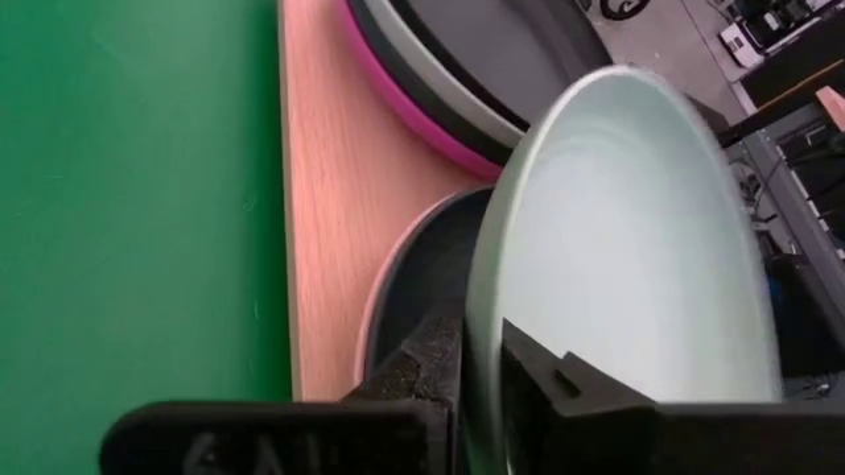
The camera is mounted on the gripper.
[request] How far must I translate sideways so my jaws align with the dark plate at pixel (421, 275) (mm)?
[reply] For the dark plate at pixel (421, 275): 12 mm left.
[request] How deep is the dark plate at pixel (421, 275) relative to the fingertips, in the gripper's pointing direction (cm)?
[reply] 6.3 cm from the fingertips.
